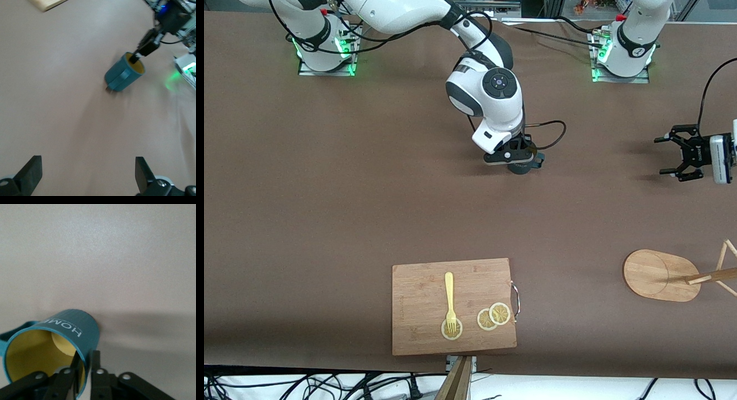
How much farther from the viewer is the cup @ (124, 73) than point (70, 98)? 57 mm
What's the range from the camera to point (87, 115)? 372 mm
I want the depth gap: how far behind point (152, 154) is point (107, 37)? 211 mm
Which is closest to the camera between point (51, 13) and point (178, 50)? Point (51, 13)
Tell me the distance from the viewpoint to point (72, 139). 318 mm
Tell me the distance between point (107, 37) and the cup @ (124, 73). 288 mm
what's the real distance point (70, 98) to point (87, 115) 56 mm
